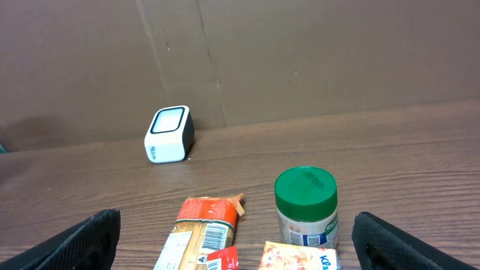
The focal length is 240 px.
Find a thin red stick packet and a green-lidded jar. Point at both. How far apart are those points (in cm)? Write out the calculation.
Thin red stick packet: at (217, 257), depth ≈ 25.8 cm
Green-lidded jar: at (305, 184), depth ≈ 26.2 cm
Gap in the image plane ≈ 12.2 cm
Depth gap = 26.2 - 25.8 = 0.4 cm
Distance = √(gap in the image plane² + depth gap²) = √(12.2² + 0.4²) = 12.2 cm
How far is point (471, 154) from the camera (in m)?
0.374
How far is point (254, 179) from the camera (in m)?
0.424
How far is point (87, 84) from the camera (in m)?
0.679
